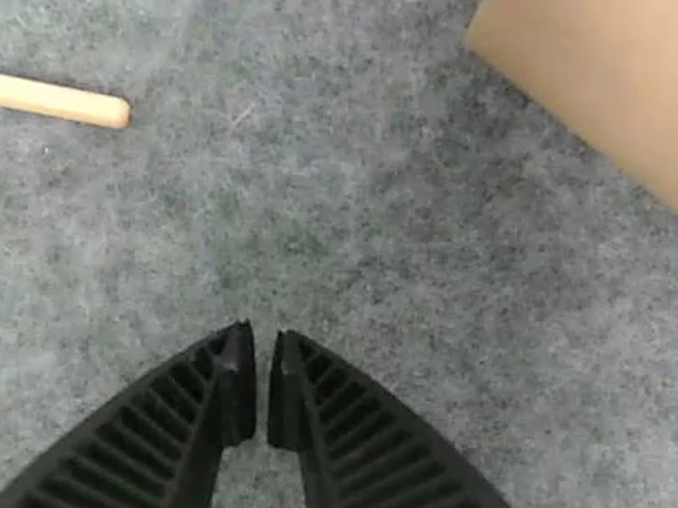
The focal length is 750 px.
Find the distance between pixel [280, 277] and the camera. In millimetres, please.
I'd estimate 137 millimetres.
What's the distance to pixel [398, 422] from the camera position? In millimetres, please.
I'd say 103 millimetres.
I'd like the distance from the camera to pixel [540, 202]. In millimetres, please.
142 millimetres, roughly.
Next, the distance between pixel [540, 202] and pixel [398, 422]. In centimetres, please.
Looks like 5.9 centimetres.
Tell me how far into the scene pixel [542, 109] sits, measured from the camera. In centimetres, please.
Roughly 14.3 centimetres.
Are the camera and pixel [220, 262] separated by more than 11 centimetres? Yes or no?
yes
